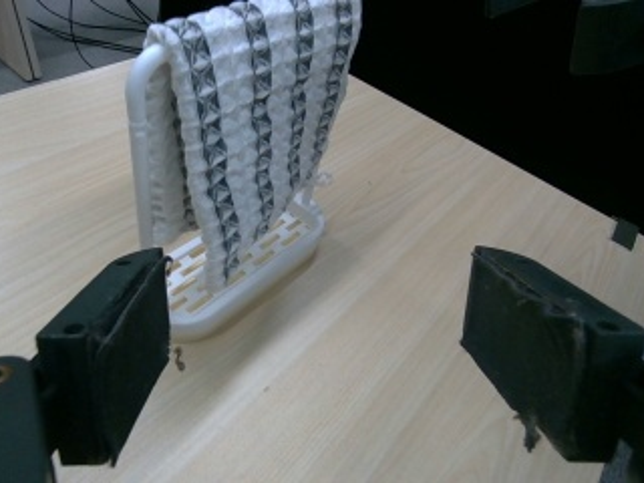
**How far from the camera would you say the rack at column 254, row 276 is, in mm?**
That's 308 mm.

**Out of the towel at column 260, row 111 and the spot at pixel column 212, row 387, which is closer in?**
The closer one is the towel at column 260, row 111.

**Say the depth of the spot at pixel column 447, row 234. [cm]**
Roughly 42.2 cm.

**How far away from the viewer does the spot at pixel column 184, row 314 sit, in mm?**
The camera is 280 mm from the spot at pixel column 184, row 314.

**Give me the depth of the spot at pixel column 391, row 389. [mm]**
About 301 mm.

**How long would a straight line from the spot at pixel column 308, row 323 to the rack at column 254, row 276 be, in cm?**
approx 5.3 cm

